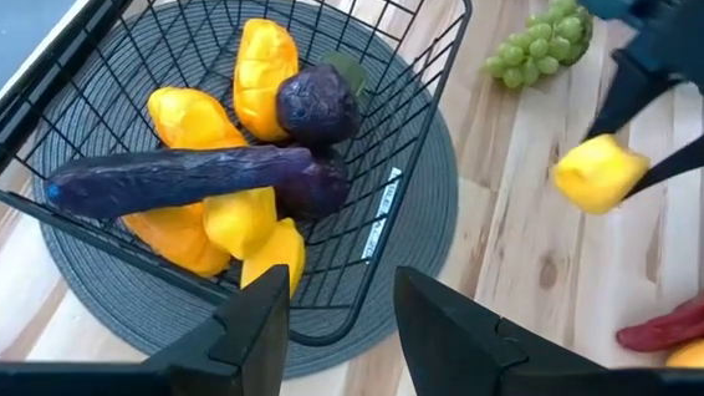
To widen the gap between the red chili near (676, 328) and the dark eggplant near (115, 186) by moving only the dark eggplant, should it be shoved right or left in the image?
(A) right
(B) left
(B)
Were the dark eggplant and the red chili near (676, 328) swapped, would the camera then see the dark eggplant to the right or left of the red chili near (676, 328)?
(A) left
(B) right
(B)
